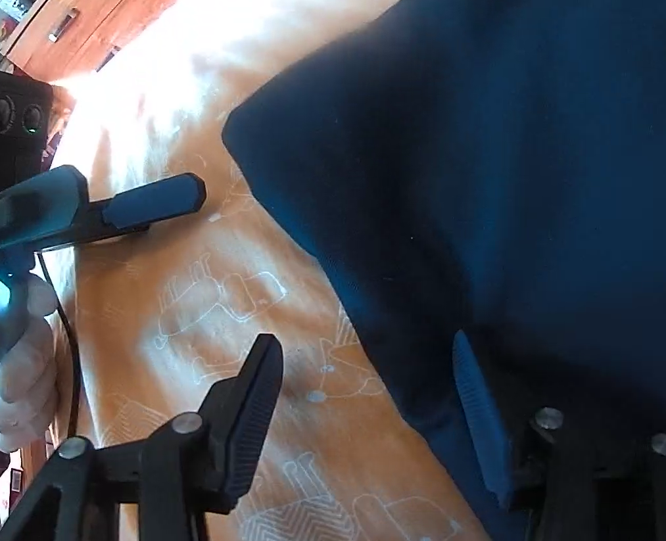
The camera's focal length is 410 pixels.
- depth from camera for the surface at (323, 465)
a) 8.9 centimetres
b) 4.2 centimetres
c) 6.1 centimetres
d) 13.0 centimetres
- d) 13.0 centimetres
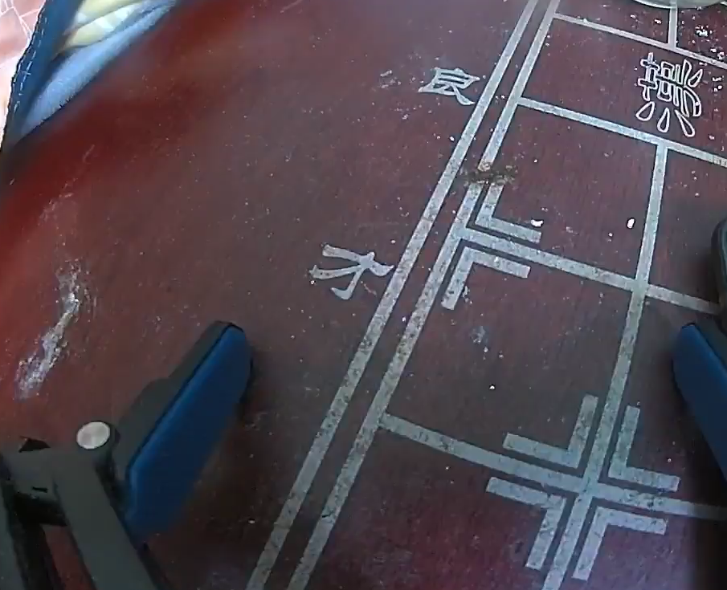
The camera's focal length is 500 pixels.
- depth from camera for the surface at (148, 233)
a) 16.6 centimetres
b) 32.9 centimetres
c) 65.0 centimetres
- a) 16.6 centimetres
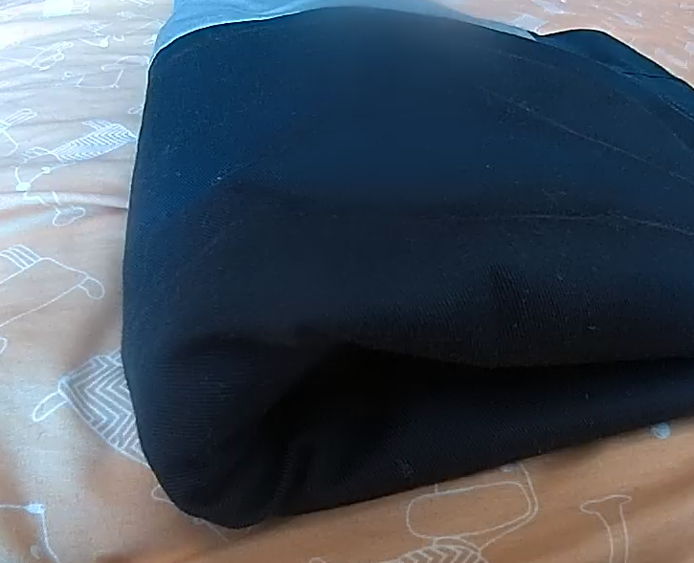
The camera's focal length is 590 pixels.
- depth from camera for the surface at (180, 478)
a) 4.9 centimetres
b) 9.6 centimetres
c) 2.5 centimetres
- b) 9.6 centimetres
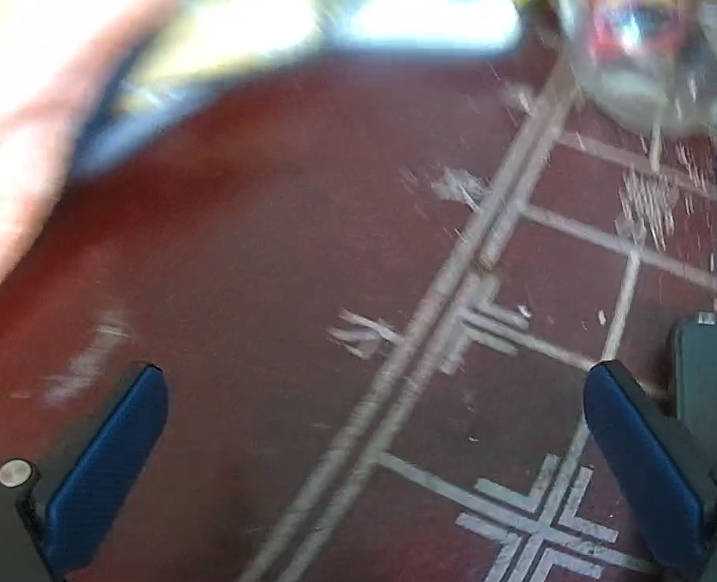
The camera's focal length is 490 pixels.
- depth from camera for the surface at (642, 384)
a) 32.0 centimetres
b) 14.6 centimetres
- b) 14.6 centimetres
